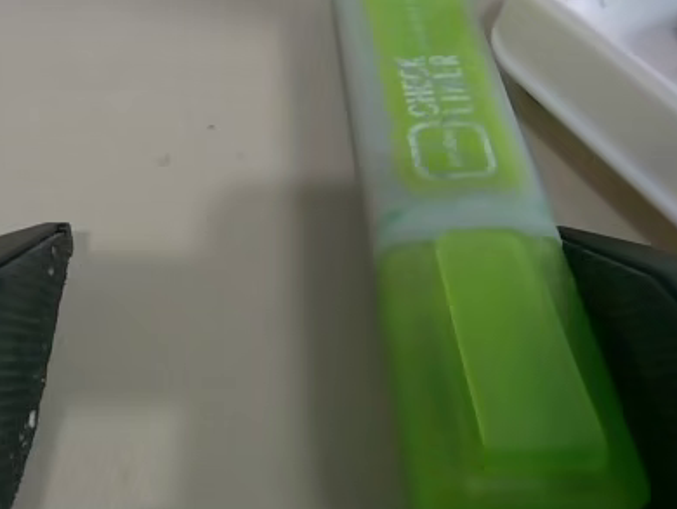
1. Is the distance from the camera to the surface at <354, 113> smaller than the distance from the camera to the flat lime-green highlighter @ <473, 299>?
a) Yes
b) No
b) No
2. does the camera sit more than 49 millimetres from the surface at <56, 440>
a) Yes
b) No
a) Yes
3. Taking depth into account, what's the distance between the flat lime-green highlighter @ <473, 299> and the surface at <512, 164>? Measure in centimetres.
2.5 centimetres
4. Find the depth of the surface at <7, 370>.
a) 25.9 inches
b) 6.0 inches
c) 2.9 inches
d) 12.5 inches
c) 2.9 inches
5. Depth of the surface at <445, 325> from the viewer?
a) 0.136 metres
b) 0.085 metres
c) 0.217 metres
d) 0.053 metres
b) 0.085 metres
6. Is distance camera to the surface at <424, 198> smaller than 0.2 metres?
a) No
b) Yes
b) Yes
